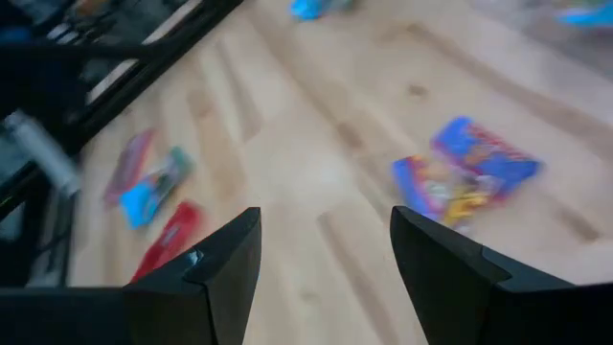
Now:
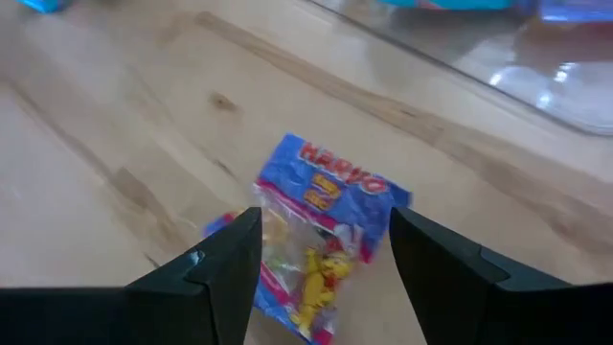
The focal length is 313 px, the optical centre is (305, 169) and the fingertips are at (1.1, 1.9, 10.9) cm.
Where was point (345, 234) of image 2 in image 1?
[487, 181]
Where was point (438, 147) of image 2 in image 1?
[583, 140]
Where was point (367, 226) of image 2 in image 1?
[504, 179]
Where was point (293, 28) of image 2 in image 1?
[484, 39]
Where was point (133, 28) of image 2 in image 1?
[362, 33]
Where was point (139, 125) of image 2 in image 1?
[356, 97]
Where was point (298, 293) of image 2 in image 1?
[444, 208]
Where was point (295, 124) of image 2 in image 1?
[468, 110]
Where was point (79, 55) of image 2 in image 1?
[325, 49]
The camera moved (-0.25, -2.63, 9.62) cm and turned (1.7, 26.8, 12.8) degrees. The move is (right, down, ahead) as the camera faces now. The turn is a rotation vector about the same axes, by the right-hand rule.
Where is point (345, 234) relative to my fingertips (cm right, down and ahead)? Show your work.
Same point in image 1: (487, 181)
Lens distortion: small
Corrected for the turn = (487, 181) rotated by (-1.7, -26.8, -12.8) degrees = (324, 168)
Shift in y = 168 - 234 = -66 px
Pixels from centre = 168 - 169 = -1 px
Depth = (focal length · move down - pixels from centre · move ahead) / shift = (313 · (-2.63) - (-1) · 9.62) / (-66) = (-823.19 - (-9.62)) / (-66) = -813.57 / (-66) = 12.3 cm
Right of the camera = (x - centre x) · depth / focal length = (345 - 305) · 12.3 / 313 = 1.6 cm
Down from the camera = (y - centre y) · depth / focal length = (234 - 169) · 12.3 / 313 = 2.6 cm
From the fingertips = (right, down, depth) - fingertips = (1.6, 2.6, 12.3) - (1.1, 1.9, 10.9) = (0.5, 0.7, 1.4) cm
Between the fingers? maybe
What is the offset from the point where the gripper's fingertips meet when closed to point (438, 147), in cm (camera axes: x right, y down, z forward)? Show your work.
Same point in image 1: (583, 140)
Lens distortion: small
Corrected for the turn = (583, 140) rotated by (-1.7, -26.8, -12.8) degrees = (380, 122)
Shift in x = 380 - 438 = -58 px
Pixels from centre = 380 - 305 = 75 px
Depth = (focal length · move right - pixels from centre · move ahead) / shift = (313 · (-0.25) - 75 · 9.62) / (-58) = (-78.25 - 721.5) / (-58) = -799.75 / (-58) = 13.8 cm
Right of the camera = (x - centre x) · depth / focal length = (438 - 305) · 13.8 / 313 = 5.9 cm
Down from the camera = (y - centre y) · depth / focal length = (147 - 169) · 13.8 / 313 = -1.0 cm
From the fingertips = (right, down, depth) - fingertips = (5.9, -1.0, 13.8) - (1.1, 1.9, 10.9) = (4.8, -2.9, 2.9) cm
Between the fingers? no
